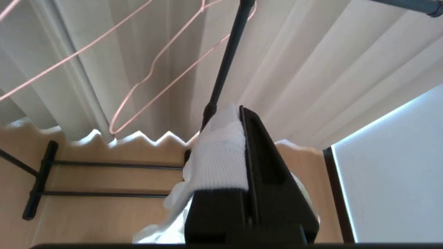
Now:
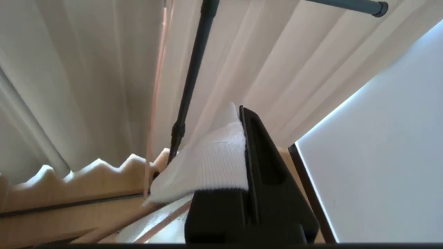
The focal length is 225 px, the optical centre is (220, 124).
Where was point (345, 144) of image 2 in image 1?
[386, 156]
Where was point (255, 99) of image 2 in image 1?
[291, 97]
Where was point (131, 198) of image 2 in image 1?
[163, 171]
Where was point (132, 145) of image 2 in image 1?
[170, 123]
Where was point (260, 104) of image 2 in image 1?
[298, 101]
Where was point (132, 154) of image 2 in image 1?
[168, 132]
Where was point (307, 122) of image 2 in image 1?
[347, 126]
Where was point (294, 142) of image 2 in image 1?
[330, 145]
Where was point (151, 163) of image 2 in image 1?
[184, 142]
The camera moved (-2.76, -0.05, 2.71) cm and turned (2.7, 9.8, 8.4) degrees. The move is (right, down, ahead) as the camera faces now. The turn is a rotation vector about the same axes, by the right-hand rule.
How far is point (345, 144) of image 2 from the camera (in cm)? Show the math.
Match in image 1: (386, 156)
Lens distortion: small
With the camera's turn undone = (386, 156) rotated by (-2.7, -9.8, -8.4) degrees = (337, 143)
Parallax in x = 337 - 345 = -8 px, too small to triangulate
Depth: about 123.3 cm
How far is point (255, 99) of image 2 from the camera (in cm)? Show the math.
Match in image 1: (291, 97)
Lens distortion: small
With the camera's turn undone = (291, 97) rotated by (-2.7, -9.8, -8.4) degrees = (247, 102)
Parallax in x = 247 - 255 = -8 px, too small to triangulate
Depth: about 108.4 cm
